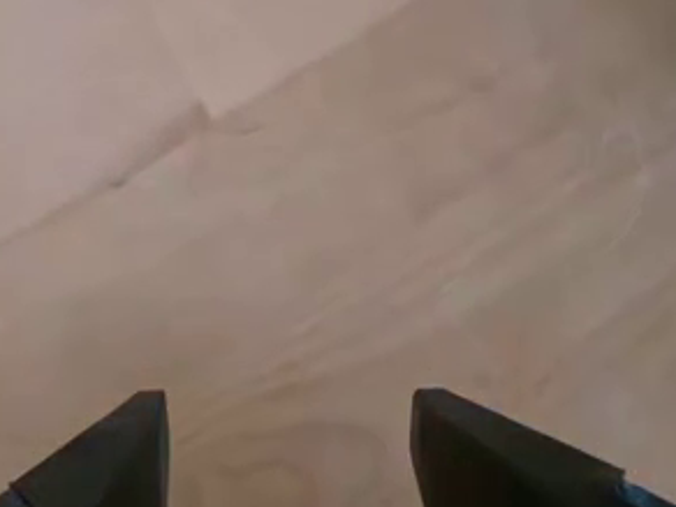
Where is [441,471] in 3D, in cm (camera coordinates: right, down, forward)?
(1.3, 2.7, 9.5)

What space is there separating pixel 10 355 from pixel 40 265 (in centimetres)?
2.2

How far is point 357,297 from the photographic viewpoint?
0.607 ft

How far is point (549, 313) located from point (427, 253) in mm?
35

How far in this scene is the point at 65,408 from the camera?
165 millimetres

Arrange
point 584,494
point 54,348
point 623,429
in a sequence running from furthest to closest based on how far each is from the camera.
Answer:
point 623,429
point 54,348
point 584,494

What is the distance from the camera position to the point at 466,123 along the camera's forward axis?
0.646 ft

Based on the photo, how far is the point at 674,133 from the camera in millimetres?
211

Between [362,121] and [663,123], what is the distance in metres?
0.080

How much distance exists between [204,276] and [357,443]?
0.178 feet

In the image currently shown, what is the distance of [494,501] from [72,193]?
125 millimetres

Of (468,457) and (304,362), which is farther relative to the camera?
(304,362)

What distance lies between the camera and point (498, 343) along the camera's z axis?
193mm

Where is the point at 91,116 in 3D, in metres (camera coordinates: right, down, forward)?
(-0.058, -0.033, 0.173)

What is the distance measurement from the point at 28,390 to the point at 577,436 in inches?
5.30

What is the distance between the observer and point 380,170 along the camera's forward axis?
19.0cm

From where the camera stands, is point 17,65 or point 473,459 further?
point 17,65

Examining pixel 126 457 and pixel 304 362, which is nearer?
pixel 126 457

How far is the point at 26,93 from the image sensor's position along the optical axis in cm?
17.0

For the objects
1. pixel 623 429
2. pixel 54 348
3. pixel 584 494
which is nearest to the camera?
pixel 584 494

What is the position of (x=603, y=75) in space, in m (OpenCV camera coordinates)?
(0.067, -0.045, 0.208)

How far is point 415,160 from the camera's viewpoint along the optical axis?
193 mm

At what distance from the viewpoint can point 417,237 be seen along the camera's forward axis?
19.1 centimetres
